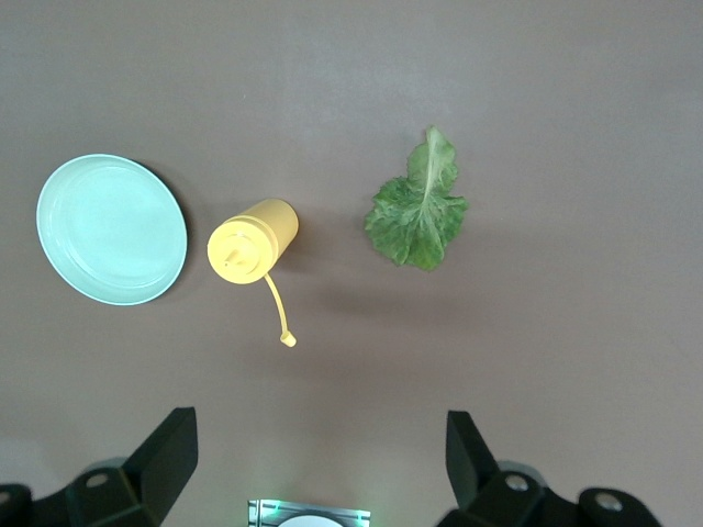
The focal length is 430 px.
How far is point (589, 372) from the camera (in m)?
0.588
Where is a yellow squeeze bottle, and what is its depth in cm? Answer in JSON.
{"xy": [247, 244], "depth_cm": 38.7}
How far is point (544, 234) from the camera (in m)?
0.540
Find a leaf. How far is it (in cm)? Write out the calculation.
Position in the image: (415, 219)
Opposite edges: (386, 255), (456, 168)
Apparent size = √((456 - 386)² + (255 - 168)²) = 112 px
Real size ≈ 13.7 cm
Distance = focal length · real size / apparent size = 430 · 13.7 / 112 = 52.6 cm
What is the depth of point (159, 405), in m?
0.642
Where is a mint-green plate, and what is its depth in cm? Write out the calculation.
Position in the image: (111, 224)
Opposite edges: (54, 172), (169, 286)
Apparent size = √((169 - 54)² + (286 - 172)²) = 162 px
Real size ≈ 19.8 cm
Distance = focal length · real size / apparent size = 430 · 19.8 / 162 = 52.6 cm
